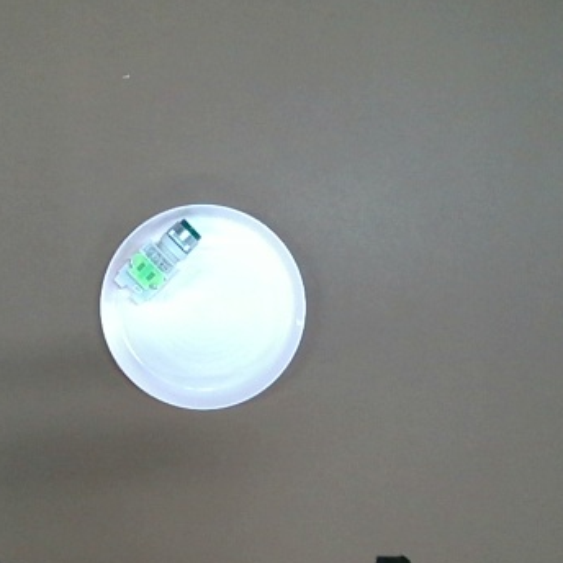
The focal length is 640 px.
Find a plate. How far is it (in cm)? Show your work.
Location: (203, 346)
Edge pixels: (100, 306), (305, 306)
Size in the image = 305 - 100 = 205 px
True size ~ 18.4 cm
Depth = focal length * true size / size in the image = 640 * 18.4 / 205 = 57.4 cm
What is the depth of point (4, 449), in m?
0.599
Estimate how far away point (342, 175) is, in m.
0.571
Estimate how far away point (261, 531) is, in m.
0.607
